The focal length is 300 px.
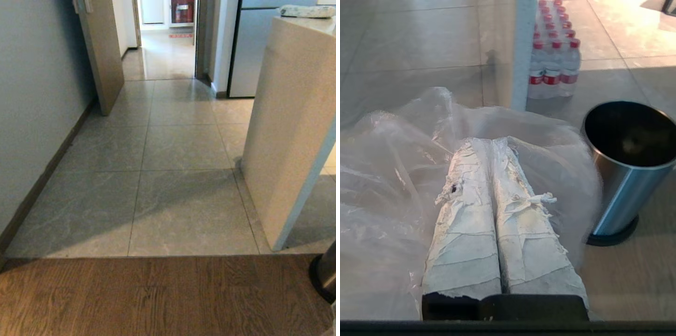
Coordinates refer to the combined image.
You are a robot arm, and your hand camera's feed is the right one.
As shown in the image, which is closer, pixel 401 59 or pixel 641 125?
pixel 641 125

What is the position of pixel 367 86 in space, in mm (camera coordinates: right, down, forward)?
(-601, -352, 1211)

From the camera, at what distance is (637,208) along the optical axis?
2.388ft

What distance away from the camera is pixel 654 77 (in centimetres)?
132.1

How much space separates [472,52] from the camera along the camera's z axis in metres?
1.395

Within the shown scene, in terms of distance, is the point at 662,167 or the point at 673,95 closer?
the point at 662,167

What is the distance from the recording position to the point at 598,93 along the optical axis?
1237 millimetres

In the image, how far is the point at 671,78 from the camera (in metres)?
1.317

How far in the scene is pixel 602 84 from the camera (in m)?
1.276

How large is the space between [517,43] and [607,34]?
1085 millimetres

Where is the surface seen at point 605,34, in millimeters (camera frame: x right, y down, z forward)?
(461, -641, 1540)

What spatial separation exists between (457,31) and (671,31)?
1036 mm

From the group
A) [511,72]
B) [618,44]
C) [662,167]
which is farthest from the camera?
[618,44]

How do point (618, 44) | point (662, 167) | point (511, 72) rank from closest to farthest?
point (662, 167) < point (511, 72) < point (618, 44)

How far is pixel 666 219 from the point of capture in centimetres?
88.9

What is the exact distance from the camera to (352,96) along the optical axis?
3.811ft

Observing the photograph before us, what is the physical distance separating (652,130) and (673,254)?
325 mm

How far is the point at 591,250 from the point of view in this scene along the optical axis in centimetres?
80.1

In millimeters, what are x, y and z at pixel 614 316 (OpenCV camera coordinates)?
(231, 329, 706)

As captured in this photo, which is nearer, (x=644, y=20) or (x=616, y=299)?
(x=616, y=299)

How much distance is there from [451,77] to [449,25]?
0.478 m

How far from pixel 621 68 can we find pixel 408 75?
90.7 centimetres

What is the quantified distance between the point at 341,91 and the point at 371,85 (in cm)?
13.0
